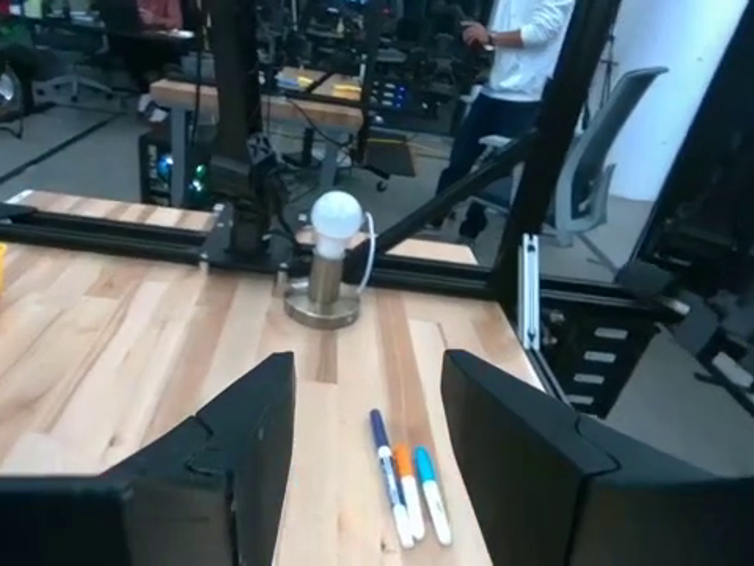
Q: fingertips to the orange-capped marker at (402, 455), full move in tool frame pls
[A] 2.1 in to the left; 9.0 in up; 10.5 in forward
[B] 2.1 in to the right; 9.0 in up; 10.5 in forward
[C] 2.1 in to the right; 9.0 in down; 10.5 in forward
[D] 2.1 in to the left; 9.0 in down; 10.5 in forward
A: [C] 2.1 in to the right; 9.0 in down; 10.5 in forward
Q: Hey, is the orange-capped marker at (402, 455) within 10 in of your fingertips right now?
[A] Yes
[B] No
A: [B] No
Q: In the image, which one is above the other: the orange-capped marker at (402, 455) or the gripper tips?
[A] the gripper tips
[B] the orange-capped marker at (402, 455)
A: [A] the gripper tips
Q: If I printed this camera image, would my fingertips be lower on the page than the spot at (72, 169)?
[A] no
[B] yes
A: [B] yes
